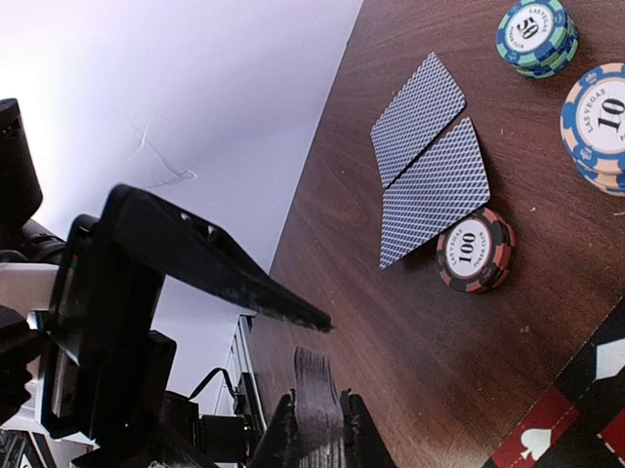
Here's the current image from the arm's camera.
Taking depth into account, the spot at (476,298) and the spot at (378,238) are 9 cm apart.
The distance from the camera to the spot at (485,351) exceeds that to the spot at (552,400) by 4 cm.
From where the picture was taken, the spot at (580,279) is about 9 cm away.
The 3D distance between the spot at (518,233) and the spot at (485,351) comes to 5 cm.
